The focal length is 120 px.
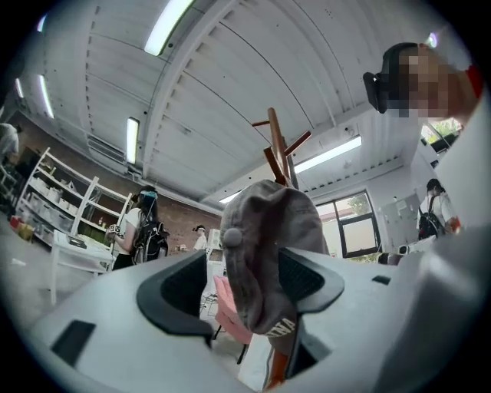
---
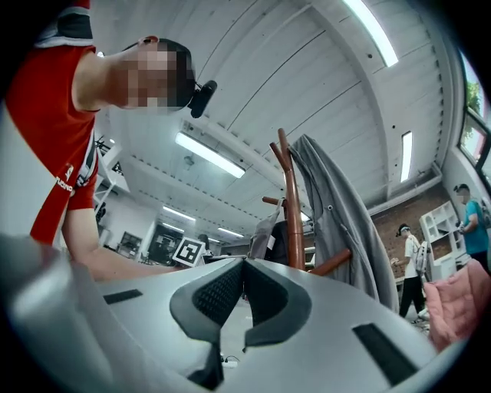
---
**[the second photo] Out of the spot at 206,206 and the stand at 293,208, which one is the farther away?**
The spot at 206,206.

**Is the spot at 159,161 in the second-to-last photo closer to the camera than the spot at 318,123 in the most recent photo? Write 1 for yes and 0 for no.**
0

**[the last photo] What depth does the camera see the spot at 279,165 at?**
1.90 m.

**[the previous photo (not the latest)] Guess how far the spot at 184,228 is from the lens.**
3.02 m.

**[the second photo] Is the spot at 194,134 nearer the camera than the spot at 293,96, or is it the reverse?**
The spot at 293,96.

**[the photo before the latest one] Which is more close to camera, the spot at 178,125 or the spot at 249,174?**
The spot at 178,125.

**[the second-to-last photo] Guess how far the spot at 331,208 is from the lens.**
2.68 m.

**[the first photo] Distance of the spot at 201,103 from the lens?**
1.22 m.

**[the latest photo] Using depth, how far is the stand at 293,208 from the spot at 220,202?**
3.03 m.

